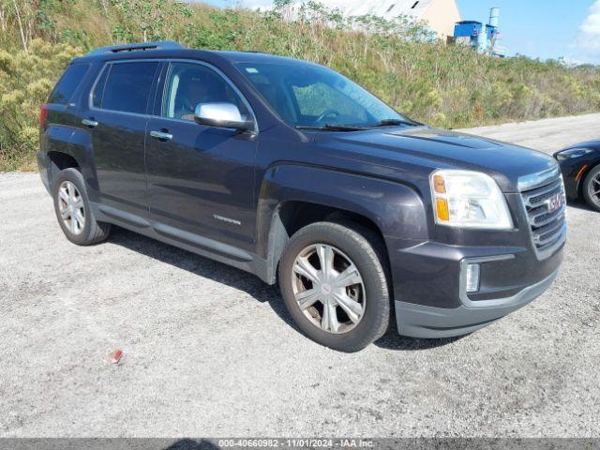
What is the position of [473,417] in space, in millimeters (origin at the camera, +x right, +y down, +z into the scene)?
(903, 1000, 2611)

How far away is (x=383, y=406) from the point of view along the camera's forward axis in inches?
106

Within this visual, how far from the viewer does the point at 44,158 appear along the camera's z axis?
17.9 feet

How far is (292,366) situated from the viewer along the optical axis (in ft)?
10.0

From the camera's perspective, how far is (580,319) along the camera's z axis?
371 centimetres

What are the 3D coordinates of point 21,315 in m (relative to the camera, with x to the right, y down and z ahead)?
(-2.04, 0.66, 3.68)

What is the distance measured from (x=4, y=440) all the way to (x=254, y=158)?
82.4 inches

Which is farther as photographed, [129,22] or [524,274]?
[129,22]

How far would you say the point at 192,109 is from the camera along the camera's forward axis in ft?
12.9

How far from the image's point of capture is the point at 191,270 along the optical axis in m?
4.57

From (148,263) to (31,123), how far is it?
264 inches

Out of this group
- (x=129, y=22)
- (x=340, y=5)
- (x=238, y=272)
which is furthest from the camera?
(x=340, y=5)

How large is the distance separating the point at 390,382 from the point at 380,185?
44.9 inches

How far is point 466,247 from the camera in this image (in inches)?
107

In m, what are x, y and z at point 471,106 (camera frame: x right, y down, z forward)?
(6.87, -4.76, 20.20)

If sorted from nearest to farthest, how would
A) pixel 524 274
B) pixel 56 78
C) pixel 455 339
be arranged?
1. pixel 524 274
2. pixel 455 339
3. pixel 56 78

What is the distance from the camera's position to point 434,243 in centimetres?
273

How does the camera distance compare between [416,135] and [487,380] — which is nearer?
[487,380]

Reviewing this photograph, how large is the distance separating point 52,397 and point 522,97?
2417 cm

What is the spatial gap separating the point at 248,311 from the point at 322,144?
55.7 inches

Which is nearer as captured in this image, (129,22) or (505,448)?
(505,448)

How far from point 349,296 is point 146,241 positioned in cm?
300

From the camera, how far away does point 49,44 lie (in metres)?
11.1
